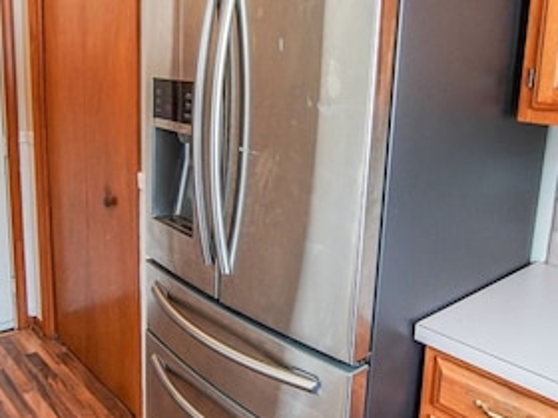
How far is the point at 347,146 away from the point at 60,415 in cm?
188

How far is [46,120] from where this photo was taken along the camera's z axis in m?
2.70

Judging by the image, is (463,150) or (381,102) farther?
(463,150)

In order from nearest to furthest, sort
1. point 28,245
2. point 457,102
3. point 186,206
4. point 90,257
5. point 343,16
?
point 343,16 < point 457,102 < point 186,206 < point 90,257 < point 28,245

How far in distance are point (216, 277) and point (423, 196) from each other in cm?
57

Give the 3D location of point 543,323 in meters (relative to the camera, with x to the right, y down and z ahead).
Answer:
(0.61, 0.26, 1.43)

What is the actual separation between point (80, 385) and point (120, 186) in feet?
3.29

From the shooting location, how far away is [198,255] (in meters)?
1.59

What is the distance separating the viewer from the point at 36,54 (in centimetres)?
262

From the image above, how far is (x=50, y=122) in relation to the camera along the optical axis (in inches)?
105

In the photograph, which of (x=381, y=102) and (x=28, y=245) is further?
(x=28, y=245)

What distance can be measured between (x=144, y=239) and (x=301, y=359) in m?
0.83

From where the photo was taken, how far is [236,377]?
150cm

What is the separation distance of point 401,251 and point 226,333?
1.70 ft

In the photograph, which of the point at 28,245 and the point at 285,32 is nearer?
the point at 285,32

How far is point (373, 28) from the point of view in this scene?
3.59ft

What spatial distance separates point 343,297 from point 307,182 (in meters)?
0.25

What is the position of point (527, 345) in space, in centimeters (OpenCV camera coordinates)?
(53, 29, 132)

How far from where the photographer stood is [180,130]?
62.5 inches

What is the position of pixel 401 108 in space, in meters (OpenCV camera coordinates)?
(0.24, -0.21, 1.18)

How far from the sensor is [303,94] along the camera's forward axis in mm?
1218

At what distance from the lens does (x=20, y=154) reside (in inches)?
111

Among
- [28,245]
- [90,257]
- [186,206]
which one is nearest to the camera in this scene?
[186,206]
